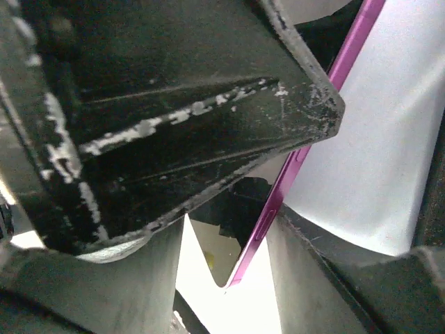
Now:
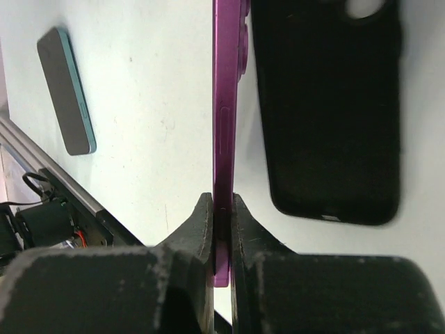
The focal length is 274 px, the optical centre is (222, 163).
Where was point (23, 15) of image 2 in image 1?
out of view
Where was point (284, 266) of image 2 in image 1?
on the gripper
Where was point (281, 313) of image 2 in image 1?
on the gripper
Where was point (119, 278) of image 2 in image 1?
on the gripper
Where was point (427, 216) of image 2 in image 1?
out of view
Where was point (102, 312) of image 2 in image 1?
on the gripper
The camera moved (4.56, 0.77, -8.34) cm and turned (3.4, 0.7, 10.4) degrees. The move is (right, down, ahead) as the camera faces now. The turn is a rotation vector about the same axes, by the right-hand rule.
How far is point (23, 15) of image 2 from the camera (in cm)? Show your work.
Same point in image 1: out of view, so can't triangulate
Estimated depth ≈ 37.0 cm
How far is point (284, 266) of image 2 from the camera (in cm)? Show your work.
Same point in image 1: it moves with the camera, so can't triangulate
Estimated depth ≈ 3.3 cm
